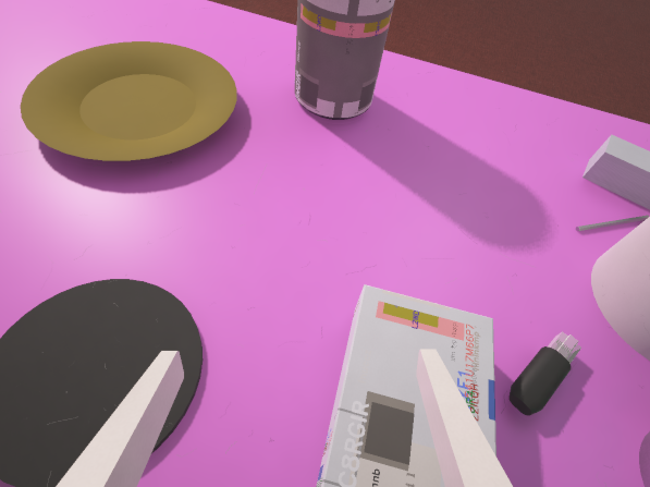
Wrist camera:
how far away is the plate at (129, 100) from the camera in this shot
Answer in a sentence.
From where the picture was taken, the plate at (129, 100) is about 11.4 in away.

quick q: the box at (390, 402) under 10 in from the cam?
Yes.

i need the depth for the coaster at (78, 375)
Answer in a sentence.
The distance between the lens and the coaster at (78, 375) is 6.9 in.

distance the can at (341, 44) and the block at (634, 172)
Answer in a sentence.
A straight line from the can at (341, 44) to the block at (634, 172) would be 9.1 in long.

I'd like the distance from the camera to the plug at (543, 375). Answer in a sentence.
Along the camera's viewing axis, the plug at (543, 375) is 7.4 in out.

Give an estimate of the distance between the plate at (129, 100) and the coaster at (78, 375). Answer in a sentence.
In the real scene, the plate at (129, 100) and the coaster at (78, 375) are separated by 8.1 in, point to point.

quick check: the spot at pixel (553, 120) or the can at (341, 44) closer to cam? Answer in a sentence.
From the camera's viewpoint, the closer of the spot at pixel (553, 120) and the can at (341, 44) is the can at (341, 44).

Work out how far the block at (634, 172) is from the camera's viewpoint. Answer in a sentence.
From the viewpoint of this photo, the block at (634, 172) is 10.8 in away.

